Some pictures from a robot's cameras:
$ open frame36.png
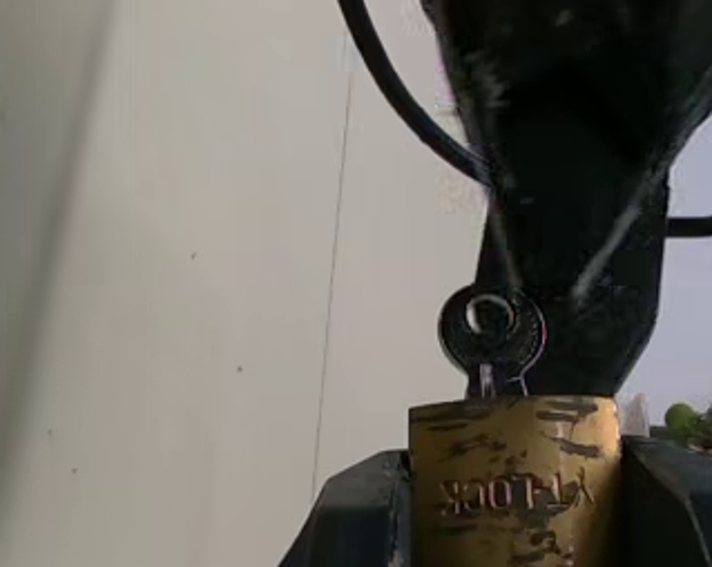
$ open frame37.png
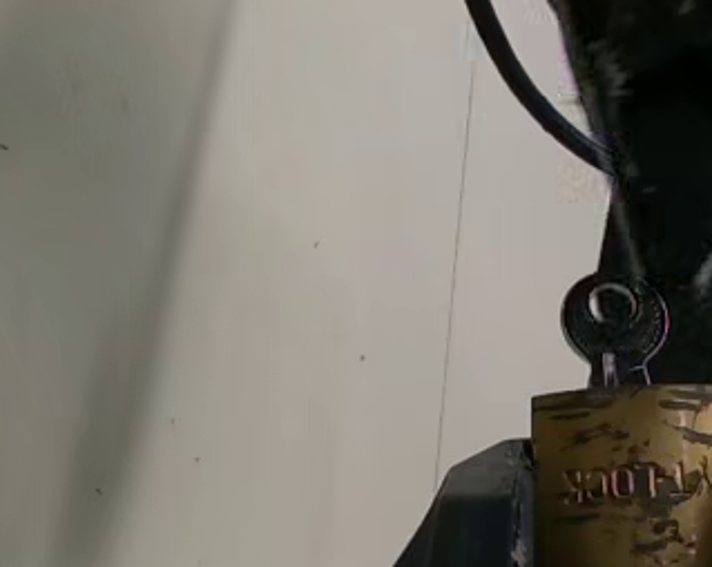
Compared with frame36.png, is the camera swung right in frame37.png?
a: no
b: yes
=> a: no
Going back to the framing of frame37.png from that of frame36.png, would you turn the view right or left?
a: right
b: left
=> b: left
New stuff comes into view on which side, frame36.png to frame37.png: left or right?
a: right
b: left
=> b: left
